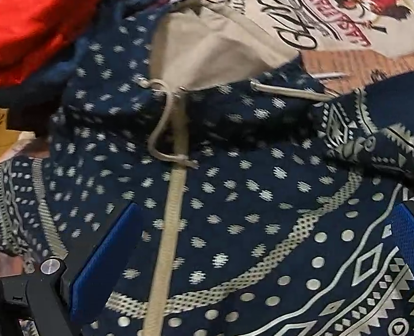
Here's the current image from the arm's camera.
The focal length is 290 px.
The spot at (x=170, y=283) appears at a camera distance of 20.5 centimeters.
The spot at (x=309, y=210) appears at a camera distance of 20.7 centimeters.
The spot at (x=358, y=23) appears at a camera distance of 41.6 centimeters.
